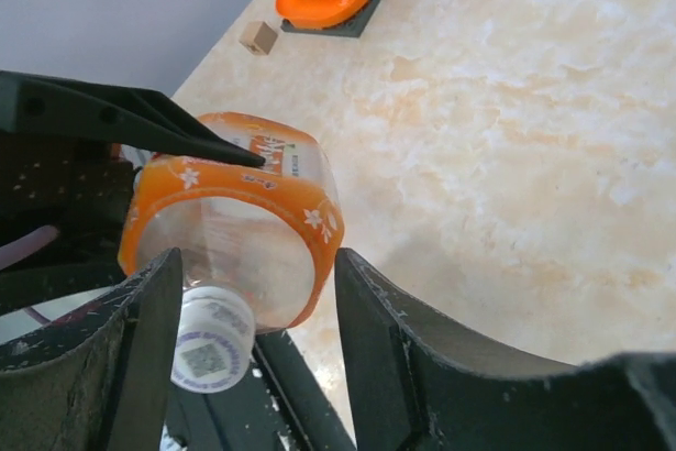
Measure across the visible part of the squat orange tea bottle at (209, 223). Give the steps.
Physical size ≈ 9.5 cm
Opposite edges: (152, 161), (300, 322)
Size in the image = √((300 − 152)² + (322 − 161)²) = 219 px
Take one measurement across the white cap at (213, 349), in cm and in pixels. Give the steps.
Physical size ≈ 3.4 cm
Opposite edges: (207, 393), (223, 288)
Size in the image = √((223 − 207)² + (393 − 288)²) = 106 px
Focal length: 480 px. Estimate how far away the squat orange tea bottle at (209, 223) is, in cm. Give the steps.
Distance from the camera = focal length × physical size / size in the image = 480 × 9.5 / 219 = 20.8 cm
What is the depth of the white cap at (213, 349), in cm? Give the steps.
Distance from the camera = focal length × physical size / size in the image = 480 × 3.4 / 106 = 15.4 cm
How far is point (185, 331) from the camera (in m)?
0.148
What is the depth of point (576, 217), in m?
0.307
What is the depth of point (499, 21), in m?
0.407
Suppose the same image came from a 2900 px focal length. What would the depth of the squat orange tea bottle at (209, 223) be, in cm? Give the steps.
Distance from the camera = focal length × physical size / size in the image = 2900 × 9.5 / 219 = 125.8 cm
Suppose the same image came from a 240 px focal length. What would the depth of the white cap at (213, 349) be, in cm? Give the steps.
Distance from the camera = focal length × physical size / size in the image = 240 × 3.4 / 106 = 7.7 cm
